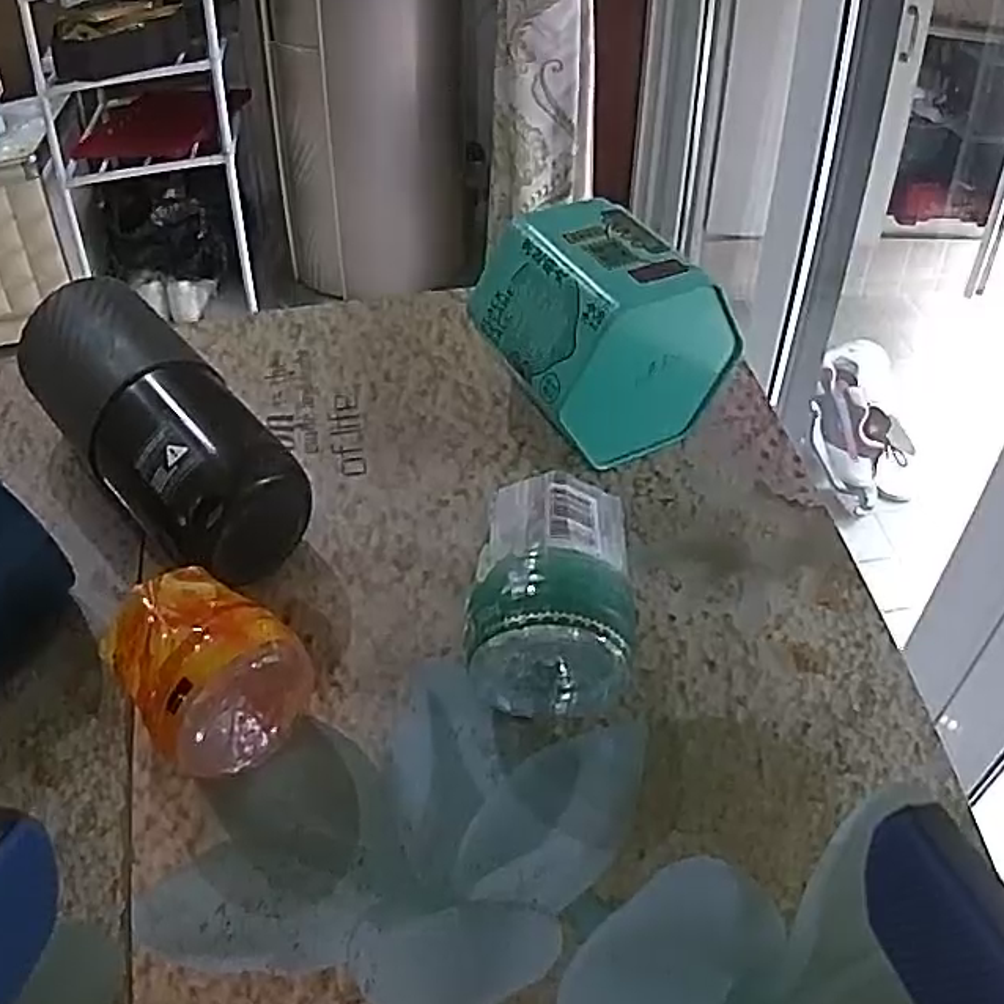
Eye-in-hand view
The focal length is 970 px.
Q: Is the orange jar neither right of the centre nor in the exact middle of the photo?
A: yes
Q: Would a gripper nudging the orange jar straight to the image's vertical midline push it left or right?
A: right
